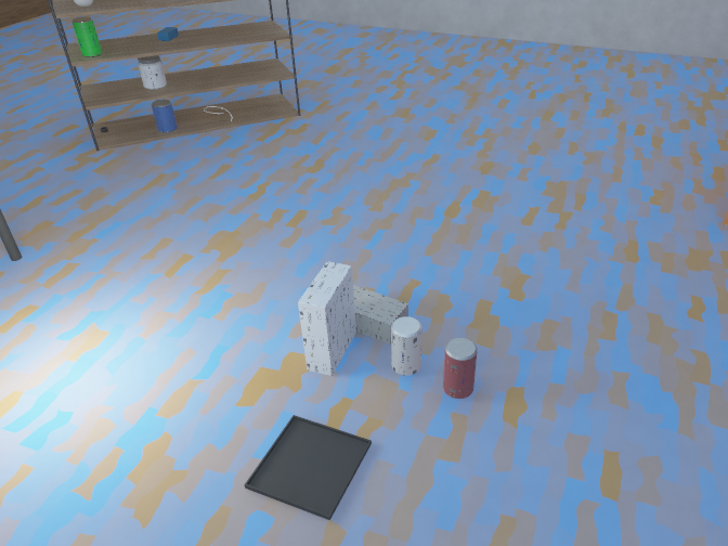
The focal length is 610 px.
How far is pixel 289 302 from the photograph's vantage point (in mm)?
1575

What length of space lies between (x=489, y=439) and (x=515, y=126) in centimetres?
159.1

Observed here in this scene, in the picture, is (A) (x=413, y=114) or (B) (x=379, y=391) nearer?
(B) (x=379, y=391)

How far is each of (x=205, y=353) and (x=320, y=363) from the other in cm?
28.5

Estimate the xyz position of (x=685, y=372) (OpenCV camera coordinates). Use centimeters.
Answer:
(71.7, 22.2, 131.3)

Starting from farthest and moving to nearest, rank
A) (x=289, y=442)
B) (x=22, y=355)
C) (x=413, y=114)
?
(x=413, y=114), (x=22, y=355), (x=289, y=442)

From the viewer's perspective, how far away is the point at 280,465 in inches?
46.16

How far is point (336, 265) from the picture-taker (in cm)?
135.6

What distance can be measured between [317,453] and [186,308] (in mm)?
587

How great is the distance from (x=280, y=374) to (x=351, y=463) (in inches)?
11.62

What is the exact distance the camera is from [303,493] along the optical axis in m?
1.12

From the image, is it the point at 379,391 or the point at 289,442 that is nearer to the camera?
the point at 289,442

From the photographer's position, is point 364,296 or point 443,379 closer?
point 443,379

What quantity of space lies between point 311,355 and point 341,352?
0.08 m

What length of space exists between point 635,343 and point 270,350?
85.7cm

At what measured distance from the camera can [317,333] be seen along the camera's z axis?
1293 mm

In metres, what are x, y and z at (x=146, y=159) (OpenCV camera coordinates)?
(-0.790, -0.413, 2.284)

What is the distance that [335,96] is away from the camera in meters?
2.75

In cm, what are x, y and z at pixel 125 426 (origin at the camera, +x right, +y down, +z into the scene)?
(-48.4, 31.2, 127.5)

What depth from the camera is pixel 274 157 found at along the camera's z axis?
2267 mm

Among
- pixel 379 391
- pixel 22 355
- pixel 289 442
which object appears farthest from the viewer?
pixel 22 355

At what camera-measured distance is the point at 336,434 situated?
1.22 metres

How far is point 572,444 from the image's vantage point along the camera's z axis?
1.17 m
